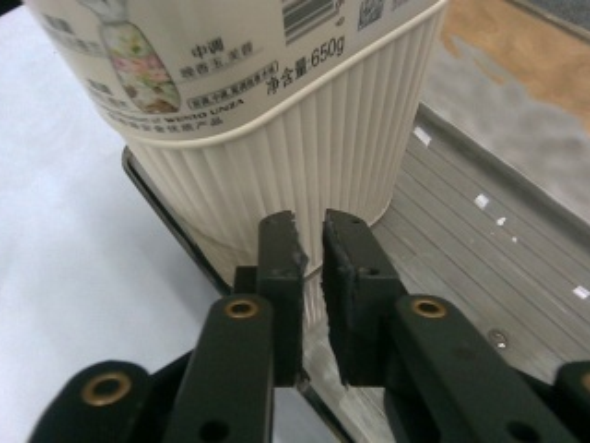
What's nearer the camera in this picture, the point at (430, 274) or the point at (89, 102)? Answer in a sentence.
In the comparison between the point at (430, 274) and the point at (89, 102), the closer to the camera is the point at (430, 274).
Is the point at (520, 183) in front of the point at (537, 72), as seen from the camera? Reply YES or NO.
NO
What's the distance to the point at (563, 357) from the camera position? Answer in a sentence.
Along the camera's viewing axis, the point at (563, 357) is 0.17 m out.
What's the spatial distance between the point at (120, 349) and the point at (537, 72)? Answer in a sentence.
The distance of the point at (120, 349) from the point at (537, 72) is about 0.22 m.
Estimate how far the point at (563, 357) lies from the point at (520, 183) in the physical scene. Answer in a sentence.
The real-world distance between the point at (520, 183) and the point at (563, 357) is approximately 0.08 m.
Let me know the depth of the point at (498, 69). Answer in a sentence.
Along the camera's viewing axis, the point at (498, 69) is 0.18 m out.
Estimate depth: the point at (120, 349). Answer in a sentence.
The range from the camera to the point at (120, 349) is 0.18 m.
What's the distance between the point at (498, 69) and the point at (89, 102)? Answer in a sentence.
The point at (498, 69) and the point at (89, 102) sit about 0.23 m from each other.
